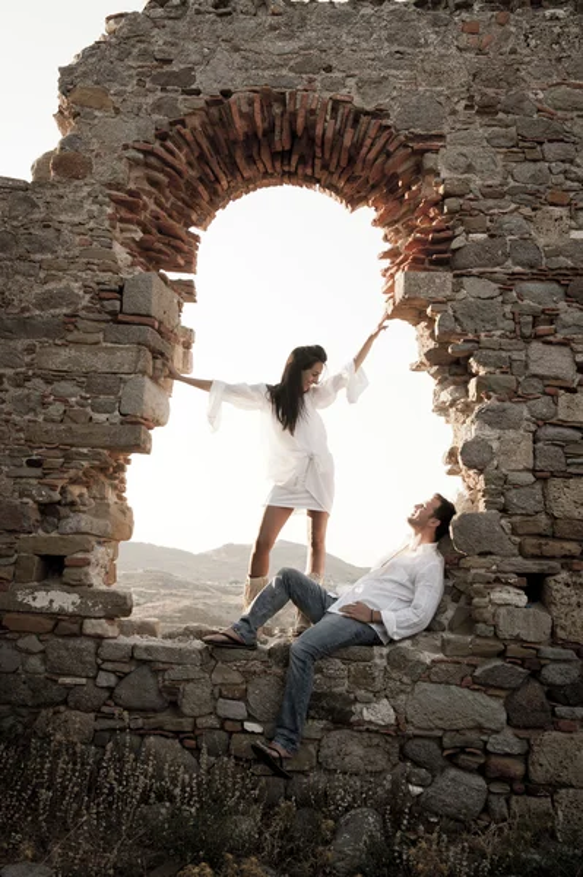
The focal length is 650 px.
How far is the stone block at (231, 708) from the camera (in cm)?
421.9
